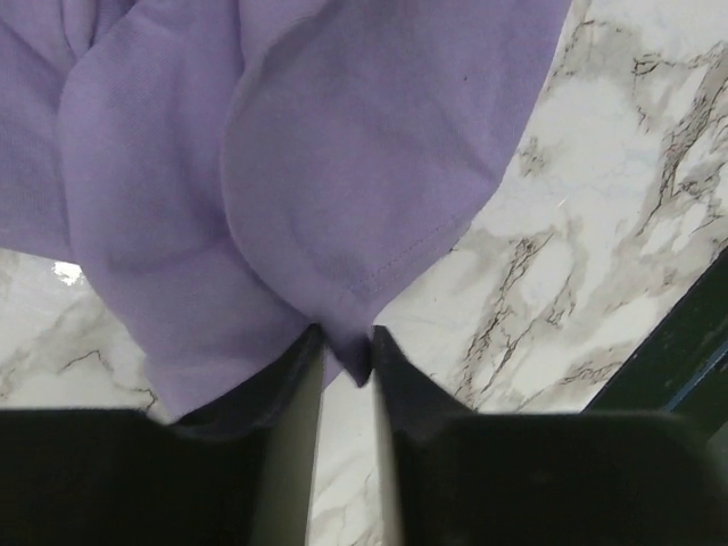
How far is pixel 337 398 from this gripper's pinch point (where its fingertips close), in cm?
7.4

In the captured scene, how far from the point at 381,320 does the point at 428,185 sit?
73 mm

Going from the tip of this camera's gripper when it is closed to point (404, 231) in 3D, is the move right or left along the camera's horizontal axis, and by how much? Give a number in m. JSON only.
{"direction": "right", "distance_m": 0.019}

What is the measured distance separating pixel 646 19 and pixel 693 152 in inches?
2.80

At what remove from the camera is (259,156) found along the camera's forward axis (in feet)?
0.42

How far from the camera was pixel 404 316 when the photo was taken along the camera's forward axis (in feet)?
0.67

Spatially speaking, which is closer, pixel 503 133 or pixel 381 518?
pixel 381 518

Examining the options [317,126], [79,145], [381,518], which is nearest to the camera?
[381,518]

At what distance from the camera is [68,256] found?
122mm

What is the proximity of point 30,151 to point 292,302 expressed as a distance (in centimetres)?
8.2

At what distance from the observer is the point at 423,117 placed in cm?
14.1

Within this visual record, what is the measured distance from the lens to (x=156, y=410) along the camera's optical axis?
18.8cm

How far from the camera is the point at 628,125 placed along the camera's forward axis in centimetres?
19.6

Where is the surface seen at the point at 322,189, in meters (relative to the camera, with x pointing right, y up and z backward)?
(-0.014, 0.028, -0.141)

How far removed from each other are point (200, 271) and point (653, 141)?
0.20 metres

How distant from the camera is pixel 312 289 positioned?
0.14 metres

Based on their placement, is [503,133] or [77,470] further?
[503,133]

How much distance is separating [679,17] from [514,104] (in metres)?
0.11

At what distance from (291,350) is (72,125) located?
8.0 cm

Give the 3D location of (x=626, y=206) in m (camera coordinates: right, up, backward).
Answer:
(0.126, 0.035, -0.214)

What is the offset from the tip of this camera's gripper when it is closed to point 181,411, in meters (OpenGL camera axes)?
(-0.061, -0.029, -0.012)

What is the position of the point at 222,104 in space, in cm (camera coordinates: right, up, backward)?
(-4.2, 5.0, -12.7)

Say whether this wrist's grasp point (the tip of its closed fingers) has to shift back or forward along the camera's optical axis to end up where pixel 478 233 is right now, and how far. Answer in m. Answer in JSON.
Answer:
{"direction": "forward", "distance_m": 0.048}

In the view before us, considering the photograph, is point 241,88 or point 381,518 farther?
point 241,88

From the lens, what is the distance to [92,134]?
114 millimetres

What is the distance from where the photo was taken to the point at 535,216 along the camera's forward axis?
202 millimetres

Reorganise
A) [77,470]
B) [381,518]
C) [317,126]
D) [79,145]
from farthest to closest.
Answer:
[317,126], [79,145], [381,518], [77,470]
